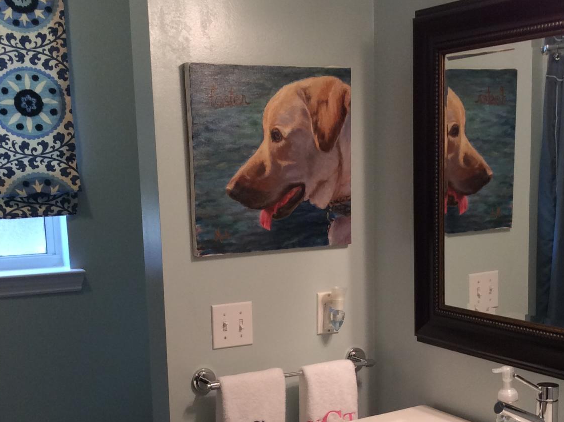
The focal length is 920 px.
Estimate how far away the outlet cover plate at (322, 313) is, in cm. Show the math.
Edge pixels: (324, 291), (322, 335)
True span ≈ 12.0 cm
Apparent span = √((324 − 322)² + (335 − 291)²) = 44 px
Depth = focal length × true span / apparent span = 920 × 12.0 / 44 = 250.9 cm
